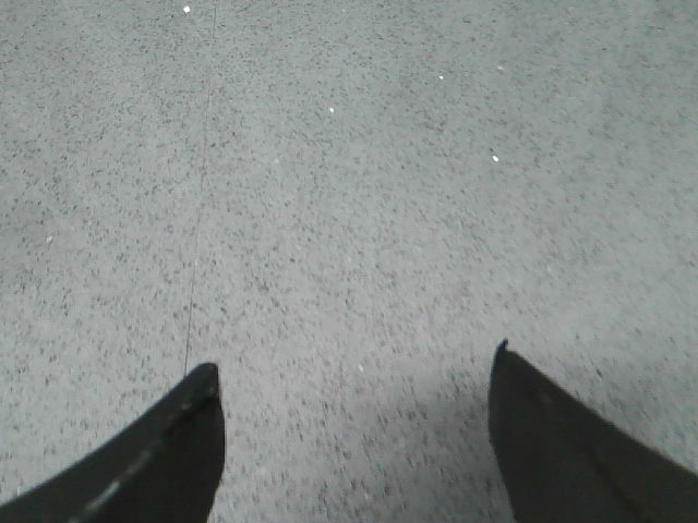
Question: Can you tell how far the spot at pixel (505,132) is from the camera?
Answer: about 14 inches

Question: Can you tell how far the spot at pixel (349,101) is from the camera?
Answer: about 15 inches

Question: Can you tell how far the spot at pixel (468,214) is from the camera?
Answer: about 13 inches

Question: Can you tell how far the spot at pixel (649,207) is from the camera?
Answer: about 13 inches

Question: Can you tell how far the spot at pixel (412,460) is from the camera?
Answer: about 10 inches

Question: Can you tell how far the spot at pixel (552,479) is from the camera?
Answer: about 3 inches

